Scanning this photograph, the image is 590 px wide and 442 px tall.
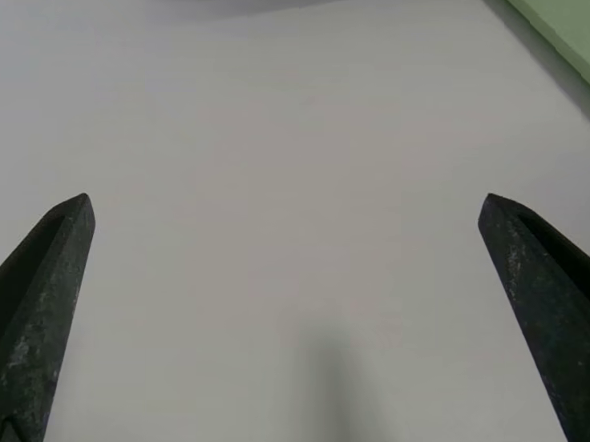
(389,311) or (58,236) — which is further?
(389,311)

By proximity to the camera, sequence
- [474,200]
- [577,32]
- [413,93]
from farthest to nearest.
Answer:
[577,32], [413,93], [474,200]

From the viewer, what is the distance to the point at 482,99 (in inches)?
11.69

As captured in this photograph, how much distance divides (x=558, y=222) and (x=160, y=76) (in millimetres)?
255

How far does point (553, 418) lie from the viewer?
17.8 centimetres

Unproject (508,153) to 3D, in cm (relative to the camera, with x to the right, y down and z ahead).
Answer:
(10.4, -3.3, 26.5)

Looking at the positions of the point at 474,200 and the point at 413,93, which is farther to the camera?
the point at 413,93

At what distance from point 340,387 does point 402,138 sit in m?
0.14

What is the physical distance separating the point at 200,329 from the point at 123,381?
0.04 metres

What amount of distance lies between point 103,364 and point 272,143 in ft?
0.48

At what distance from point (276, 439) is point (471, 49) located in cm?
26.6

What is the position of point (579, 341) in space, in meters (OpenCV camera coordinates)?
(0.046, 0.020, 0.089)

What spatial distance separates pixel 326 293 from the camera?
217 millimetres

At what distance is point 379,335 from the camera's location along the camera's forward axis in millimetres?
202

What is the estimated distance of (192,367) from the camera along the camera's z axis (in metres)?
0.20

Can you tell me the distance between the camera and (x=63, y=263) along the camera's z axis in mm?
94

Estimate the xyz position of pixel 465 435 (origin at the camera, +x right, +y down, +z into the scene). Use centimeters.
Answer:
(5.6, 7.1, 17.5)

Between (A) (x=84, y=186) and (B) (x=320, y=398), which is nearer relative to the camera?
(B) (x=320, y=398)

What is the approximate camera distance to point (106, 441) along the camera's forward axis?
0.18 m

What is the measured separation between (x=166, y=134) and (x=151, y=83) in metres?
0.06

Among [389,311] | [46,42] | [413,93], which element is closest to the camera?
[389,311]

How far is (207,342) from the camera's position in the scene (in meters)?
0.20

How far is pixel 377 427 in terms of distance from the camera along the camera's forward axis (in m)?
0.18
